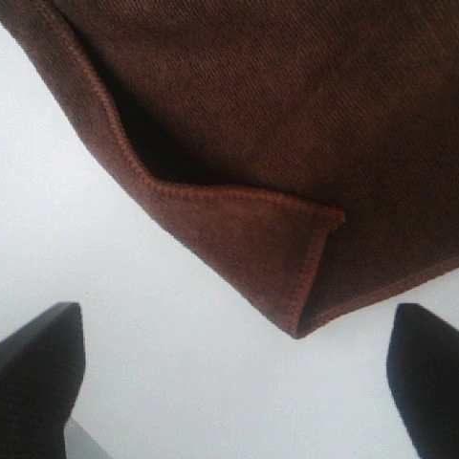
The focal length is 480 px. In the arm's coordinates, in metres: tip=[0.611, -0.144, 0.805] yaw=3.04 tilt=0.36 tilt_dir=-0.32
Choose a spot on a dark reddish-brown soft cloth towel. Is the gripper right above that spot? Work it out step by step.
Dark reddish-brown soft cloth towel: pixel (341, 150)
Spot straight below the gripper: (272, 281)
Gap right in the image: about 0.019 m
Gap up in the image: about 0.044 m
Image right, in the arm's axes = (cos(yaw), sin(yaw)) = (cos(3.04), sin(3.04)) = (-0.995, 0.101)
Image up, in the arm's axes = (-sin(yaw), cos(yaw)) = (-0.101, -0.995)
Move = gap right * image right + gap up * image up = 0.019 * (-0.995, 0.101) + 0.044 * (-0.101, -0.995) = (-0.023, -0.042) m
Target = tip + move = (0.611, -0.144) + (-0.023, -0.042) = (0.588, -0.186) m
Length of the move = sqrt((-0.023)^2 + (-0.042)^2) = 0.048 m
Lined up (within 0.02 m)? 0.048 >= 0.02, so no
